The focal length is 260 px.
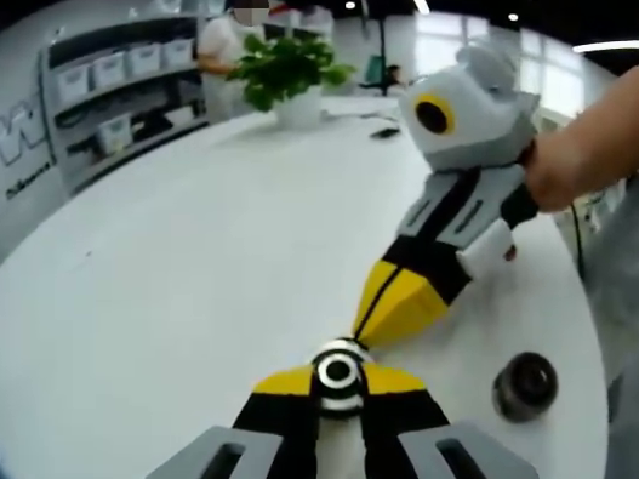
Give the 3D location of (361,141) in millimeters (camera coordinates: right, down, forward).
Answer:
(91, -217, 535)

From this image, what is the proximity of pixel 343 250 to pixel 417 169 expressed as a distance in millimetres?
240

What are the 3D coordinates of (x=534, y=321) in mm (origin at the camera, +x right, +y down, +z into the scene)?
(162, 62, 138)

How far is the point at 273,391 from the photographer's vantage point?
8.2 cm

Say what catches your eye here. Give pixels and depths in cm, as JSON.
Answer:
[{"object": "metal wheel", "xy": [340, 370], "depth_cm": 11.5}]

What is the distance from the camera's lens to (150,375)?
0.132 meters

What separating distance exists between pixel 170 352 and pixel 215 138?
768 millimetres

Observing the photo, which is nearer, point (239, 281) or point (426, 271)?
point (426, 271)

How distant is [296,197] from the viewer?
32.4 cm

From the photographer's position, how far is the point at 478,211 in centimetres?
11.3

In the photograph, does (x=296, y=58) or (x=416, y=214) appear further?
(x=296, y=58)

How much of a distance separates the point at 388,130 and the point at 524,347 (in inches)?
22.46

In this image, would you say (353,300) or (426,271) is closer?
(426,271)

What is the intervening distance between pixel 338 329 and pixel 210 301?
0.104 meters

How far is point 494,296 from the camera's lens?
16.6cm

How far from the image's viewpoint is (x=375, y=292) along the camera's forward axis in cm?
13.7

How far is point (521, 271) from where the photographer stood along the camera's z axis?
183mm

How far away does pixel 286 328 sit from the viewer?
16.6cm
